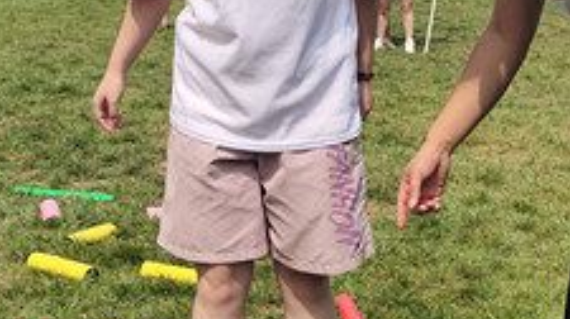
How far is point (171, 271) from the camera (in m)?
4.80
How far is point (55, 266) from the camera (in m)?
4.82
